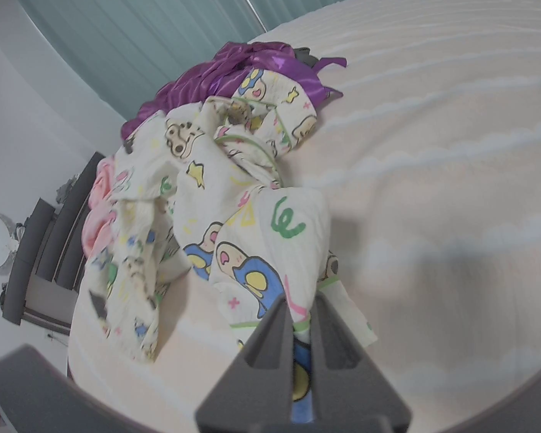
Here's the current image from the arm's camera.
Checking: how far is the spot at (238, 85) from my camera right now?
Around 224 mm.
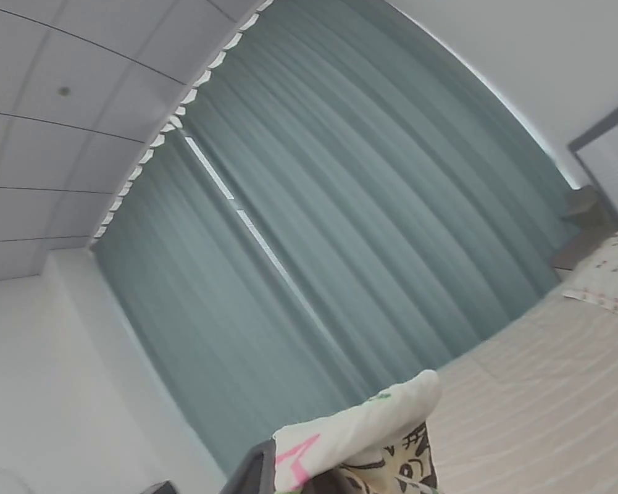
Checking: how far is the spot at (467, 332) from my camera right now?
Around 1649 mm.
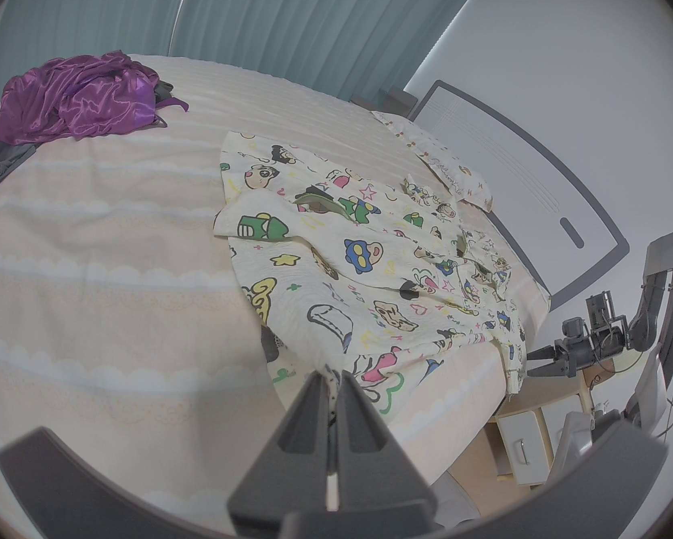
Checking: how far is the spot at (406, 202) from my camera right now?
Around 369 mm.
